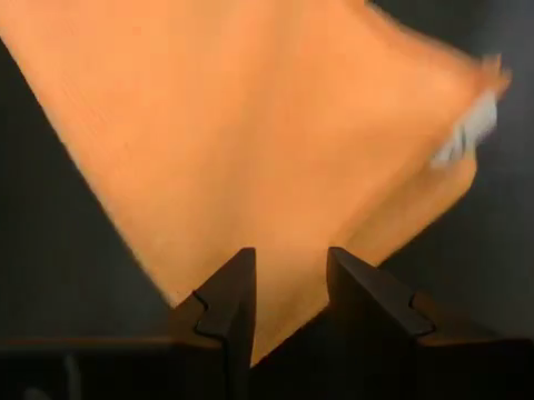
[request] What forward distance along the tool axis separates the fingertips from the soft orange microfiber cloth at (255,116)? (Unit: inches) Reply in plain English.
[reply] Along where the gripper points, the separation between its tips and the soft orange microfiber cloth is 1.8 inches.
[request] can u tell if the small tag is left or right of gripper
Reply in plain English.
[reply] Measured against the claw, the small tag lies right.
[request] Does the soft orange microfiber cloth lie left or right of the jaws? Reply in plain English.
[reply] The side of the gripper that the soft orange microfiber cloth is on is the left.
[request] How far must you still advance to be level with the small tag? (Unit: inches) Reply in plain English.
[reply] Projected onto the approach axis, the distance from the fingertips to the small tag comes to 1.7 inches.
